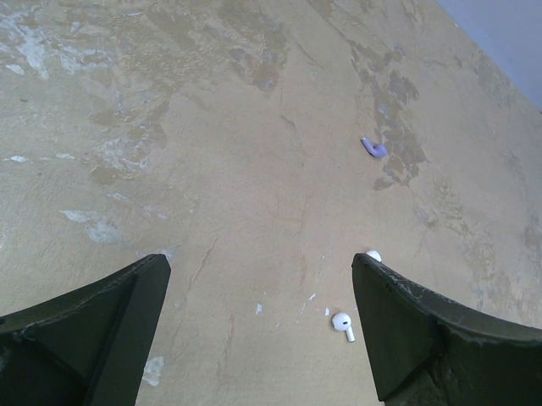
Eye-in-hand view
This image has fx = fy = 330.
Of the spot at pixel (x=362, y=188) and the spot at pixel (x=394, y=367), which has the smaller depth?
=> Going with the spot at pixel (x=394, y=367).
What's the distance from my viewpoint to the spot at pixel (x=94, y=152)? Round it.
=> I'd say 21cm.
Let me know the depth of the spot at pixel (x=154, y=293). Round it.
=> Roughly 13cm.
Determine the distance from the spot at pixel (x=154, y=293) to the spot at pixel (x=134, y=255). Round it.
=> Roughly 9cm in a straight line.
